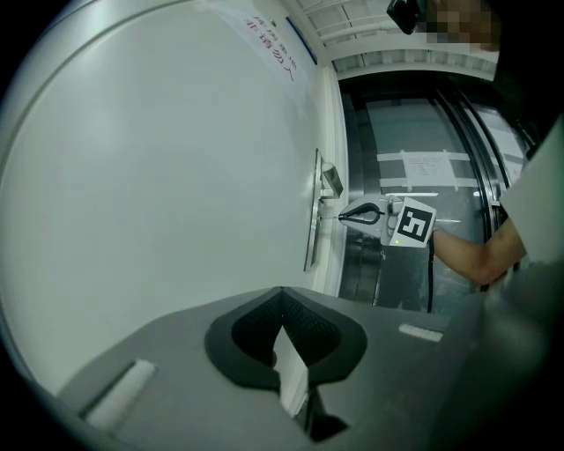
Measured from the camera, the spot at pixel (346, 119) is 27.5 in away.
Between the spot at pixel (197, 122) and the spot at pixel (266, 253), the greater distance from the camera belongs to the spot at pixel (266, 253).
A string stretched from the spot at pixel (240, 114) to the spot at pixel (197, 122) would measure 2.4 in.
The real-world distance between the spot at pixel (266, 253) and the spot at pixel (166, 225) is approximately 5.2 in.
The distance from the camera to the spot at pixel (342, 277) is 23.7 in.
Looking through the camera, the spot at pixel (240, 114) is about 5.2 in away.
The vector from the spot at pixel (342, 277) to the spot at pixel (320, 217) has a length of 17.0 in.
